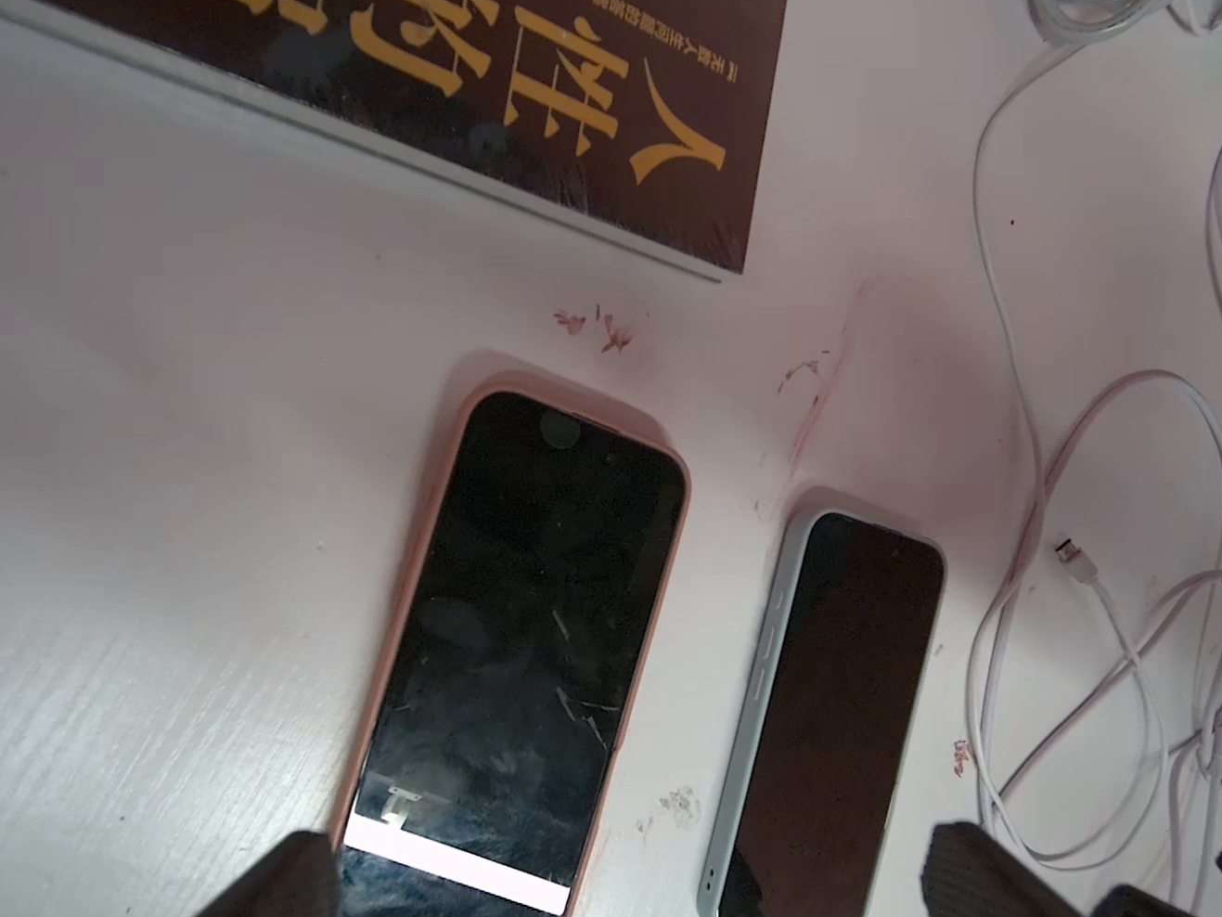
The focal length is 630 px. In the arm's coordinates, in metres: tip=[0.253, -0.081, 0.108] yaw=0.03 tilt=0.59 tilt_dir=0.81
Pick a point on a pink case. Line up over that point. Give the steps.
Pink case: at (519, 672)
Where the gripper would land: (491, 668)
Error right in the picture ≈ 0.008 m
Error up in the picture ≈ -0.002 m
Picture right, in the arm's axes = (cos(yaw), sin(yaw)) = (cos(0.03), sin(0.03)) = (1.000, 0.030)
Picture up, in the arm's axes = (-sin(yaw), cos(yaw)) = (-0.030, 1.000)
Move = error right * picture right + error up * picture up = 0.008 * (1.000, 0.030) + (-0.002) * (-0.030, 1.000) = (0.008, -0.002) m
New position = tip + move = (0.253, -0.081) + (0.008, -0.002) = (0.261, -0.083) m
Length of the move = sqrt(0.008^2 + (-0.002)^2) = 0.008 m
Lined up before moving (within 0.02 m)? 0.008 < 0.02, so yes
